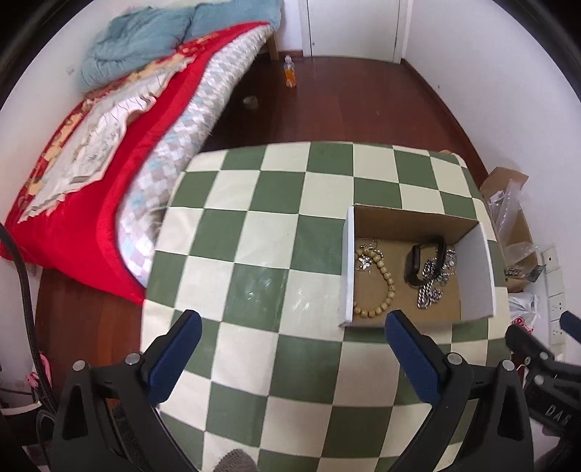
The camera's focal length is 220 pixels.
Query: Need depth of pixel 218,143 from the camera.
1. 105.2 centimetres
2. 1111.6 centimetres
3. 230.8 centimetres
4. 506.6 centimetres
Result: 1
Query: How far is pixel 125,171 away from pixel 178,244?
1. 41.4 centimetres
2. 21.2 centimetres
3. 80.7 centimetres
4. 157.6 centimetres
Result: 2
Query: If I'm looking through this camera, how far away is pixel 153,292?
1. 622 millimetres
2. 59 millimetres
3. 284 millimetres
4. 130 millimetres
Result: 3
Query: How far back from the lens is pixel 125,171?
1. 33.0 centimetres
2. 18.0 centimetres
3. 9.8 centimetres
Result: 1
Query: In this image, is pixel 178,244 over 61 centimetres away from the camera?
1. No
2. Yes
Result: 1
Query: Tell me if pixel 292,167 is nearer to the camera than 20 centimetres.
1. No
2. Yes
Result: 1
